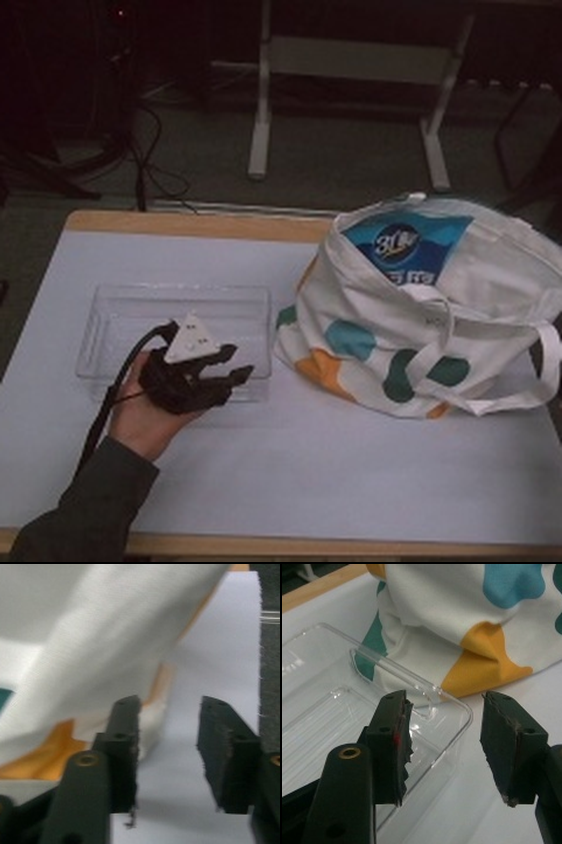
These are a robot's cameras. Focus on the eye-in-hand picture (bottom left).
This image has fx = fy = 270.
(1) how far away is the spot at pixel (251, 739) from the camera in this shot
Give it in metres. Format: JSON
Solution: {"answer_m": 0.073}
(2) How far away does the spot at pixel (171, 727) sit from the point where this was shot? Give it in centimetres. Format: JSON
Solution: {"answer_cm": 23.8}
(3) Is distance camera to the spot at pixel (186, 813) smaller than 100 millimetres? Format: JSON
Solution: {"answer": false}
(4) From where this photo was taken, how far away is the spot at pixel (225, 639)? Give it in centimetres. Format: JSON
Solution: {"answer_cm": 28.8}
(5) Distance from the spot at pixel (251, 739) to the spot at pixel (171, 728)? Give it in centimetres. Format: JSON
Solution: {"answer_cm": 16.4}
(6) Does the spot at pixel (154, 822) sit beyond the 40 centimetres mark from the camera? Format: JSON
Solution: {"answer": false}
